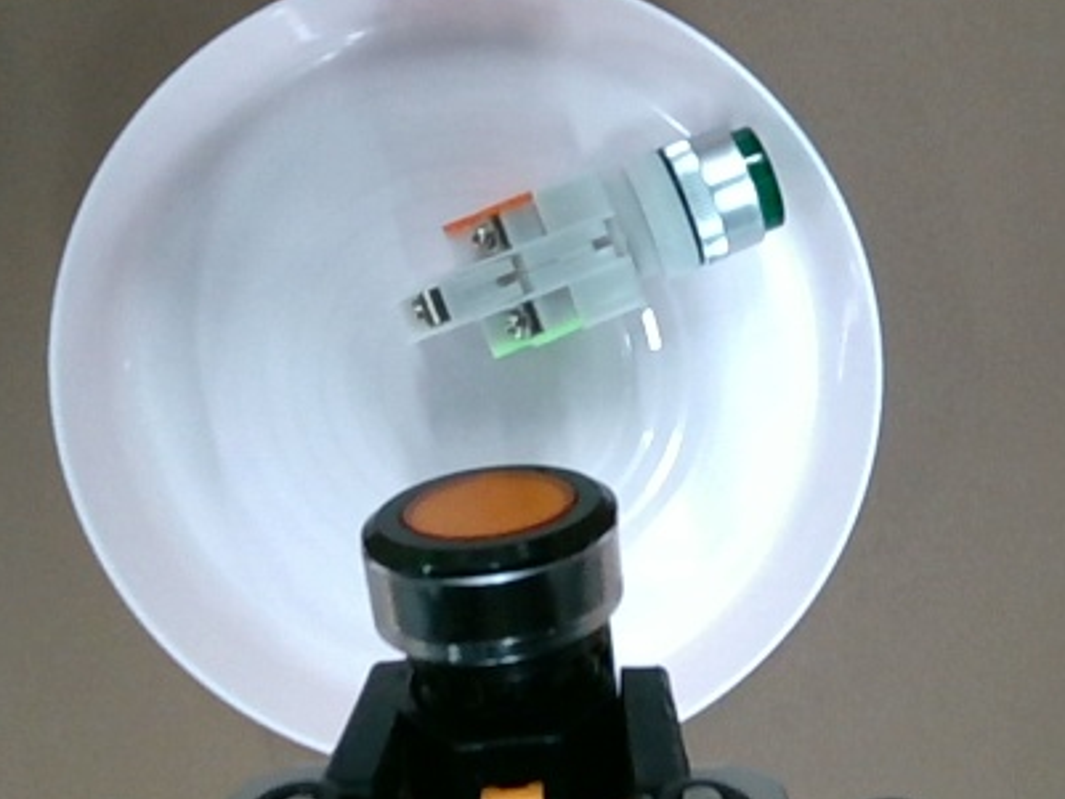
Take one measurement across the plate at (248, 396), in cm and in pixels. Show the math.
True span ~ 18.2 cm
Edges: (52, 386), (875, 308)
Span in the image = sqrt((875 - 52)**2 + (386 - 308)**2) = 827 px
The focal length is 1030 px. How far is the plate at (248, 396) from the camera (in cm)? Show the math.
Depth = focal length * true span / span in the image = 1030 * 18.2 / 827 = 22.7 cm
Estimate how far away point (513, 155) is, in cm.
23.6
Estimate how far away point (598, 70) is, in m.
0.230
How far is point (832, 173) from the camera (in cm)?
24.1
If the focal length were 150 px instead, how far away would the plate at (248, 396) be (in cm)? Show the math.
Depth = focal length * true span / span in the image = 150 * 18.2 / 827 = 3.3 cm
